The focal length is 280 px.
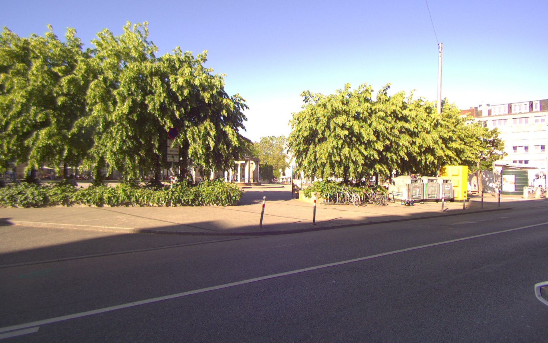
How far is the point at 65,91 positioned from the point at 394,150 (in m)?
17.7

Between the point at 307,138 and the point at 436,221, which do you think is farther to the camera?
the point at 307,138

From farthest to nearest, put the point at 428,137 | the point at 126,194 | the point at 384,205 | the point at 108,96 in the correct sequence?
1. the point at 428,137
2. the point at 384,205
3. the point at 126,194
4. the point at 108,96

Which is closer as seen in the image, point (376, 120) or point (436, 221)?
point (436, 221)

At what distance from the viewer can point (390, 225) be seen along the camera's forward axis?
922cm

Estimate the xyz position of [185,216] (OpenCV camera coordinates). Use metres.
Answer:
(-3.30, 1.50, 10.29)

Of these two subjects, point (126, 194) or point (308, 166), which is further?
point (308, 166)

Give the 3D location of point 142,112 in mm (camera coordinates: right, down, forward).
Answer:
(-6039, -2661, 12683)

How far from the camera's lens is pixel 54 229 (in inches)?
311

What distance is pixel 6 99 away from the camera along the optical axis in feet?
36.5

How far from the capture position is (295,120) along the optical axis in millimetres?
18084

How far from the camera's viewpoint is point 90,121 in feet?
41.3

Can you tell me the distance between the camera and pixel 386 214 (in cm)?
1163

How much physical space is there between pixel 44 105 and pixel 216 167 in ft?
25.2

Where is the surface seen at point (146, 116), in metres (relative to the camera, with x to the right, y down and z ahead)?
(-5.82, -2.46, 12.63)

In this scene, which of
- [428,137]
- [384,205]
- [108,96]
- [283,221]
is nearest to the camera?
[283,221]

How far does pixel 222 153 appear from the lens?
14.0 metres

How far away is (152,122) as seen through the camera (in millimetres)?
12705

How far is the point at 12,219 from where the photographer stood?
8.87 meters

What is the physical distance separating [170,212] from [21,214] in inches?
187

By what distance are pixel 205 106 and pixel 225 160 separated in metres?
2.79

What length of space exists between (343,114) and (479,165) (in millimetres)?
24102

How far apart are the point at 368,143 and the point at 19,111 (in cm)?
1644
